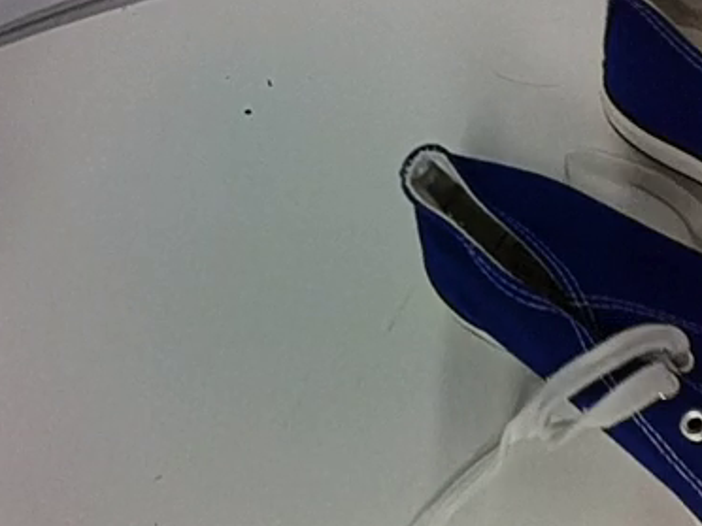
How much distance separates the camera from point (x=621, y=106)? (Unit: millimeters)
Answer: 249 millimetres
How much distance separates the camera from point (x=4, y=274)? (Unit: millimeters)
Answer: 418 millimetres
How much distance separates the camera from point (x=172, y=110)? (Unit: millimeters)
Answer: 397 millimetres
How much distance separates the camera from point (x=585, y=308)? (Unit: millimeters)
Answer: 205 millimetres
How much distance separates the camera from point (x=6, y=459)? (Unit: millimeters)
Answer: 362 millimetres
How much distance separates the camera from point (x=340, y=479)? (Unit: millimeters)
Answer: 273 millimetres
